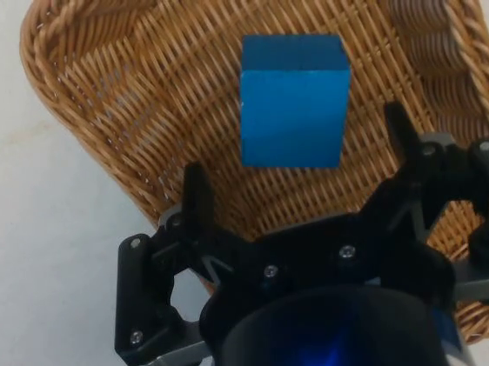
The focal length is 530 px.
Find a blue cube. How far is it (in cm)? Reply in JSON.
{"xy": [294, 84], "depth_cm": 23.9}
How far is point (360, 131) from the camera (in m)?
0.309
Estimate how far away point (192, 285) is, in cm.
40.5
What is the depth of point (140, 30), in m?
0.285
